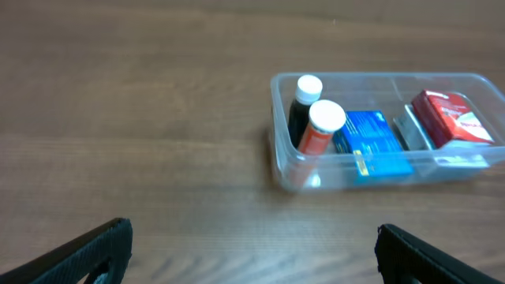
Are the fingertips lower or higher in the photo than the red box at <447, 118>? The fingertips are lower in the photo.
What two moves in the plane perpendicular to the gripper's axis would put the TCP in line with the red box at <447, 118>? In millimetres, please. Shift 257 millimetres right and 47 millimetres down.
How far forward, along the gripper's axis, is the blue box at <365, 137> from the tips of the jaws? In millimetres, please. It's 254 millimetres.
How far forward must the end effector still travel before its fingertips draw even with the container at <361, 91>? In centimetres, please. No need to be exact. About 29 centimetres.
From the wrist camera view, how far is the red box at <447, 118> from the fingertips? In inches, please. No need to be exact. Estimated at 14 inches.
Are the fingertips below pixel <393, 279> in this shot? No.
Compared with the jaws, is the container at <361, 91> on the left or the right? Going by the photo, right.
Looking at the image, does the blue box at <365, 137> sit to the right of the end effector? yes
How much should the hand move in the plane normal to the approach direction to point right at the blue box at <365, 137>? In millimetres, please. Move 157 millimetres right and 78 millimetres down.
